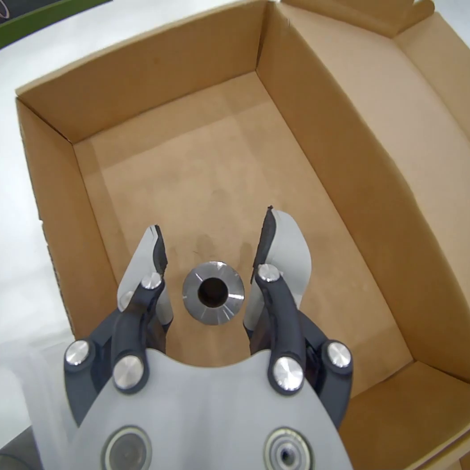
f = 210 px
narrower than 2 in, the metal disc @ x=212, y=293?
yes
